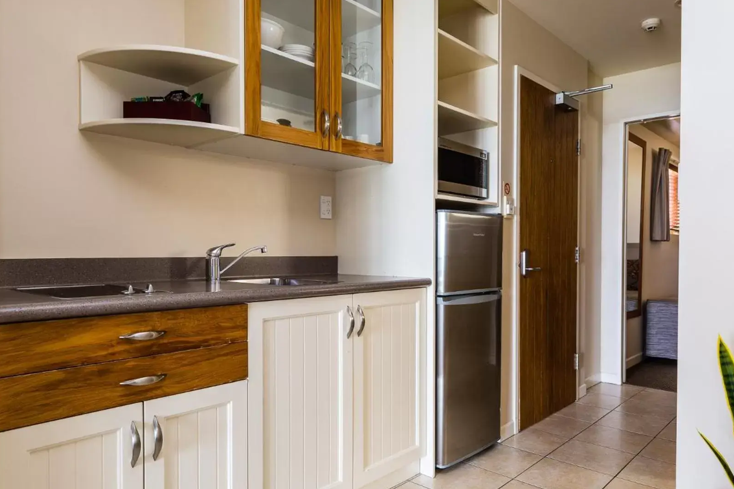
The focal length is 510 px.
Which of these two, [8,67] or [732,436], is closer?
[732,436]

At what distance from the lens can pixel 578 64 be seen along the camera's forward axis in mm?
3628

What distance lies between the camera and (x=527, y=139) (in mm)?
2990

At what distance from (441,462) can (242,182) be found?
1.55 metres

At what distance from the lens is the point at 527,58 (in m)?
3.03

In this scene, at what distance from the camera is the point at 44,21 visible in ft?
5.91

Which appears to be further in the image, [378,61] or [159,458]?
[378,61]

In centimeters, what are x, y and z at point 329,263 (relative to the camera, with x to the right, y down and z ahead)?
(-19, 10, 265)

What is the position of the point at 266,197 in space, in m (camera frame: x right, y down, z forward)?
(-0.46, -0.21, 2.40)

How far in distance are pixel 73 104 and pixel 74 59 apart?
16cm

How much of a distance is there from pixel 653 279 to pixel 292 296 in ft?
15.1

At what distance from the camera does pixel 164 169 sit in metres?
2.07

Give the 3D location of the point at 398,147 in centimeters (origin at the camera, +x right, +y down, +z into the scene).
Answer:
(15, -46, 244)

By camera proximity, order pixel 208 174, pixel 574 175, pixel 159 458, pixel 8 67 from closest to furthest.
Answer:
pixel 159 458 < pixel 8 67 < pixel 208 174 < pixel 574 175

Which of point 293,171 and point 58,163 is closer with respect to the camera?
point 58,163

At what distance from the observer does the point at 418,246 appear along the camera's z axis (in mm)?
2349

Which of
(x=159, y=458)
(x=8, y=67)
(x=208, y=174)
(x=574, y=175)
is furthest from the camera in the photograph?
(x=574, y=175)

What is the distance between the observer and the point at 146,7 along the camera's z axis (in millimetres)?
2068

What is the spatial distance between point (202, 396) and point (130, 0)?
1525 mm

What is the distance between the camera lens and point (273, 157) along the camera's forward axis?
2342mm

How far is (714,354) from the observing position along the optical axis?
1.47 metres

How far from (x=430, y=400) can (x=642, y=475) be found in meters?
1.03

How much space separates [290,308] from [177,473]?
0.59m
